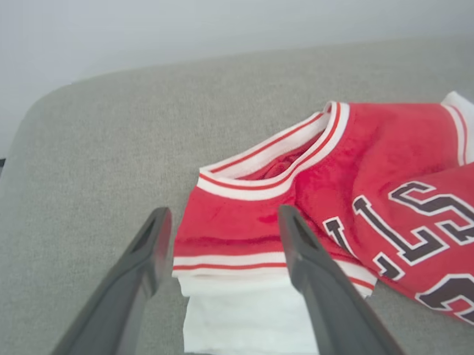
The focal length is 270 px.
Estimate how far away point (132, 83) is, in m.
0.37
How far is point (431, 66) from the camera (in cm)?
34.6
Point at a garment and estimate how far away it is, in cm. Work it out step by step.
Location: (360, 147)
Opposite edges: (263, 142), (379, 276)
Size in pixels = sqrt((379 - 263)^2 + (276 - 142)^2) = 177 px
True size: about 14.4 cm
Distance from the camera = focal length * true size / size in pixels = 270 * 14.4 / 177 = 22.0 cm
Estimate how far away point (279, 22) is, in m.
0.51
